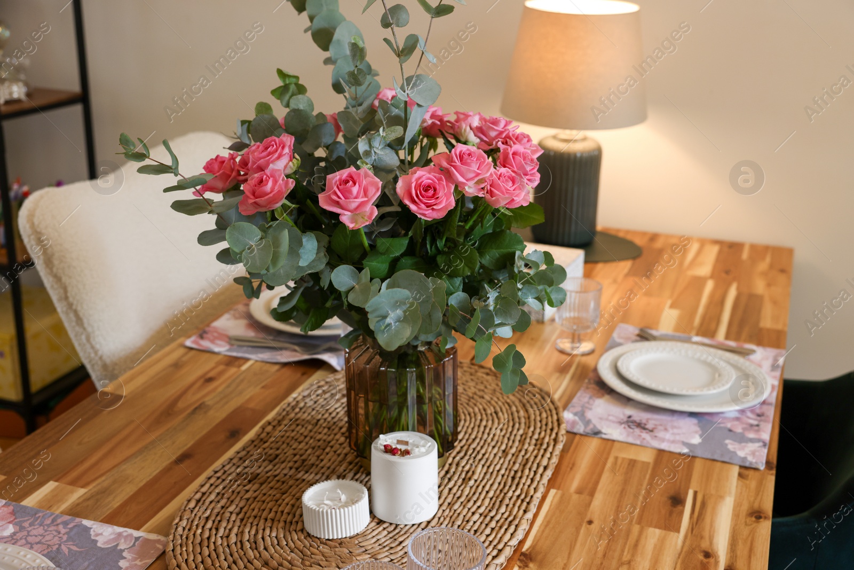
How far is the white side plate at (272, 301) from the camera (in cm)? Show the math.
Opposite edges: (265, 290), (339, 334)
True size ≈ 15.4 cm
Apparent size = √((339 − 265)² + (334 − 290)²) = 86 px
Focal length ≈ 760 px
Distance = focal length × true size ÷ apparent size = 760 × 15.4 ÷ 86 = 136.1 cm
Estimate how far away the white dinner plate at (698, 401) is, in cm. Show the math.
Opposite edges: (597, 364), (771, 391)
True size ≈ 26.4 cm
Apparent size = √((771 − 597)² + (391 − 364)²) = 176 px
Distance = focal length × true size ÷ apparent size = 760 × 26.4 ÷ 176 = 114.0 cm
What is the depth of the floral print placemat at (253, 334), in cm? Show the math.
Opposite edges: (185, 341), (344, 367)
True size ≈ 28.1 cm
Apparent size = √((344 − 185)² + (367 − 341)²) = 161 px
Distance = focal length × true size ÷ apparent size = 760 × 28.1 ÷ 161 = 132.6 cm
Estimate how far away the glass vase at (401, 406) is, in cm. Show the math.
Opposite edges: (366, 337), (367, 468)
True size ≈ 15.9 cm
Apparent size = √((367 − 366)² + (468 − 337)²) = 131 px
Distance = focal length × true size ÷ apparent size = 760 × 15.9 ÷ 131 = 92.2 cm
